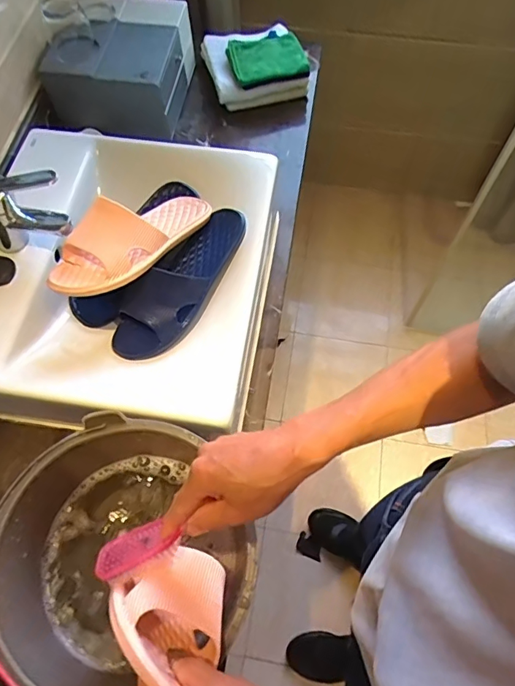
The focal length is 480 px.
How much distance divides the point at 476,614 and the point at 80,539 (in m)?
0.461

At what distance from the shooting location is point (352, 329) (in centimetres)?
151.8

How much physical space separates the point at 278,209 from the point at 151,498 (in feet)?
1.783

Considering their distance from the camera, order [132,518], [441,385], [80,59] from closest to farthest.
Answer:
[441,385]
[132,518]
[80,59]

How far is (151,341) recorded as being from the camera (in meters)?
0.662

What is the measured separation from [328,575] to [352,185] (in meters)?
1.152

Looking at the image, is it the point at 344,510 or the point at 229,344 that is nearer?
the point at 229,344

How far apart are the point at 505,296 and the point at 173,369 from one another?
17.95 inches

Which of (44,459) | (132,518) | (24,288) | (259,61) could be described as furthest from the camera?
(259,61)

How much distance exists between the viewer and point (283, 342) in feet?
4.840

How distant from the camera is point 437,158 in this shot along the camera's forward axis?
4.482 ft

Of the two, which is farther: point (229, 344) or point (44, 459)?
point (229, 344)

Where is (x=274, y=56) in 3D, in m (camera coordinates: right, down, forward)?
(0.031, -0.512, 0.859)

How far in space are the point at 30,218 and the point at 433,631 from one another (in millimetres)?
641

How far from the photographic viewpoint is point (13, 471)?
27.37 inches

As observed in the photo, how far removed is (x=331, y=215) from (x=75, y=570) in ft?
4.314

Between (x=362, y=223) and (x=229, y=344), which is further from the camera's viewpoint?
(x=362, y=223)

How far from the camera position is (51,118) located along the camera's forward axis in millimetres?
831

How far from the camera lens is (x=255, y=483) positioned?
39.4 cm

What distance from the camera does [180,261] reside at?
0.744 meters

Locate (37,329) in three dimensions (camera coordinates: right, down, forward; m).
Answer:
(-0.304, -0.018, 0.665)

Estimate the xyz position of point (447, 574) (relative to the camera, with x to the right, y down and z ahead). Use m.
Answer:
(0.134, 0.163, 0.338)

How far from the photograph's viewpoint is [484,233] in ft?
5.142
